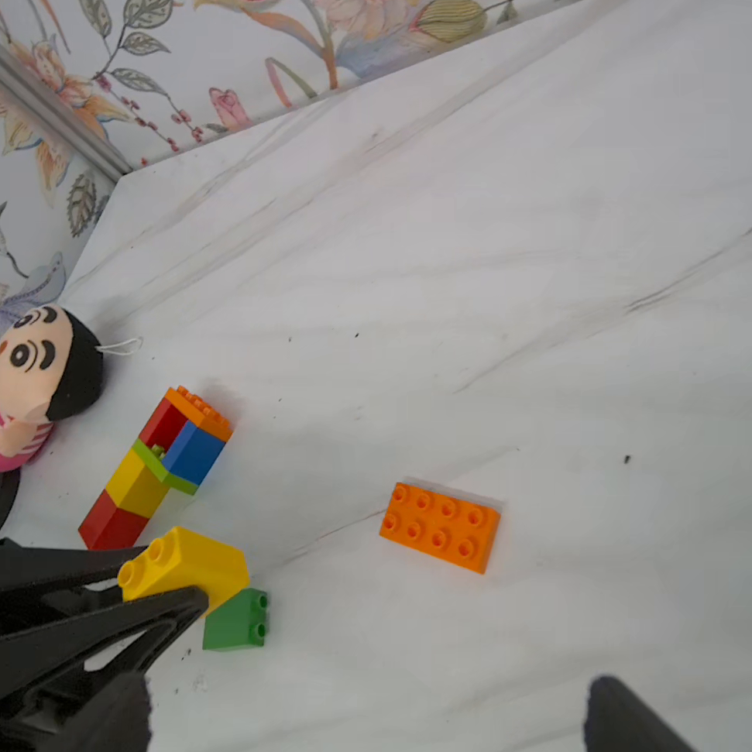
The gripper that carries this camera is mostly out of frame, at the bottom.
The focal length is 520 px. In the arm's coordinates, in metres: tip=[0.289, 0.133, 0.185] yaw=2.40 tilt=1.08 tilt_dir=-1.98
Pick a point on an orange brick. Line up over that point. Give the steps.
Orange brick: pixel (430, 521)
Spot straight below the gripper: (578, 734)
Error right in the image ≈ -0.058 m
Error up in the image ≈ 0.096 m
Image right, in the arm's axes = (cos(yaw), sin(yaw)) = (cos(2.40), sin(2.40)) = (-0.737, 0.675)
Image up, in the arm's axes = (-sin(yaw), cos(yaw)) = (-0.675, -0.737)
Move = error right * image right + error up * image up = -0.058 * (-0.737, 0.675) + 0.096 * (-0.675, -0.737) = (-0.022, -0.110) m
Goal = tip + move = (0.289, 0.133) + (-0.022, -0.110) = (0.267, 0.023) m
Length of the move = sqrt((-0.022)^2 + (-0.110)^2) = 0.112 m
Already lined up (within 0.02 m)? 0.112 >= 0.02, so no
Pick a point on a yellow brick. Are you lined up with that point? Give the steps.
Yellow brick: pixel (183, 560)
Spot straight below the gripper: (578, 734)
Error right in the image ≈ -0.100 m
Error up in the image ≈ 0.050 m
Image right, in the arm's axes = (cos(yaw), sin(yaw)) = (cos(2.40), sin(2.40)) = (-0.737, 0.675)
Image up, in the arm's axes = (-sin(yaw), cos(yaw)) = (-0.675, -0.737)
Move = error right * image right + error up * image up = -0.100 * (-0.737, 0.675) + 0.050 * (-0.675, -0.737) = (0.040, -0.104) m
Goal = tip + move = (0.289, 0.133) + (0.040, -0.104) = (0.329, 0.029) m
Length of the move = sqrt(0.040^2 + (-0.104)^2) = 0.111 m
Lined up (within 0.02 m)? 0.111 >= 0.02, so no
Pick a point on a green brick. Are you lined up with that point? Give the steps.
Green brick: pixel (173, 482)
Spot straight below the gripper: (578, 734)
Error right in the image ≈ -0.264 m
Error up in the image ≈ 0.158 m
Image right, in the arm's axes = (cos(yaw), sin(yaw)) = (cos(2.40), sin(2.40)) = (-0.737, 0.675)
Image up, in the arm's axes = (-sin(yaw), cos(yaw)) = (-0.675, -0.737)
Move = error right * image right + error up * image up = -0.264 * (-0.737, 0.675) + 0.158 * (-0.675, -0.737) = (0.088, -0.295) m
Goal = tip + move = (0.289, 0.133) + (0.088, -0.295) = (0.377, -0.162) m
Length of the move = sqrt(0.088^2 + (-0.295)^2) = 0.308 m
Lined up (within 0.02 m)? 0.308 >= 0.02, so no
